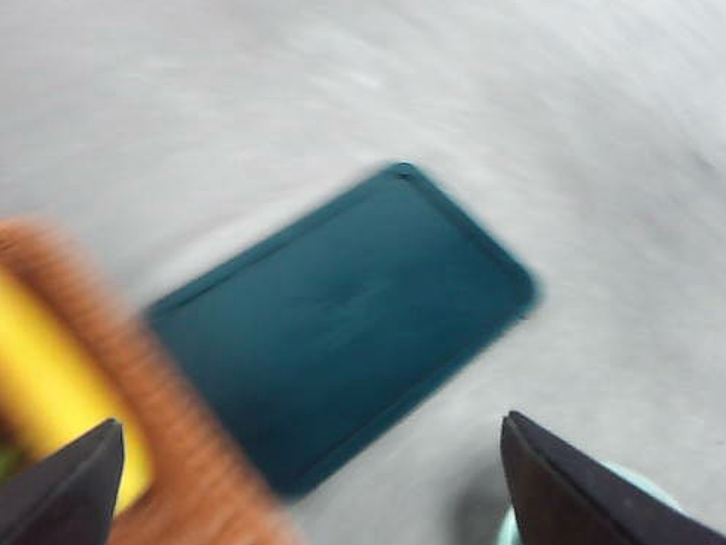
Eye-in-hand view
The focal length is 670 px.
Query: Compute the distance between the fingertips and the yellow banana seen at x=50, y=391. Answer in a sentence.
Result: The gap from the gripper tips to the yellow banana seen at x=50, y=391 is around 0.287 m.
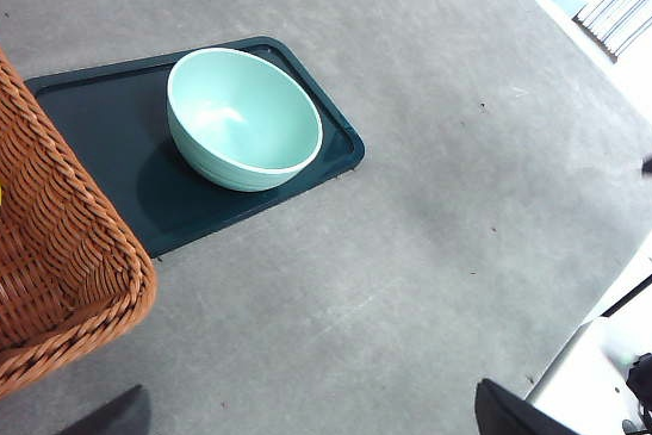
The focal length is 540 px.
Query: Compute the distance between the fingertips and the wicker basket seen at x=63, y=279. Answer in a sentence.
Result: The gap from the gripper tips to the wicker basket is around 0.259 m.
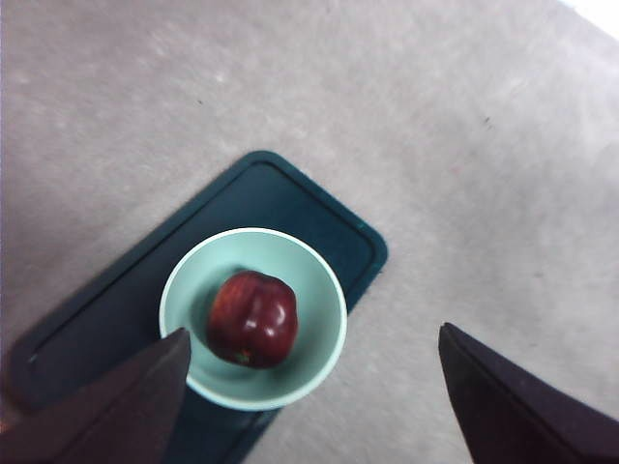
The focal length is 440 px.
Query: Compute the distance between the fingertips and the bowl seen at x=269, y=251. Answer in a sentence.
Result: The gap from the gripper tips to the bowl is around 0.211 m.
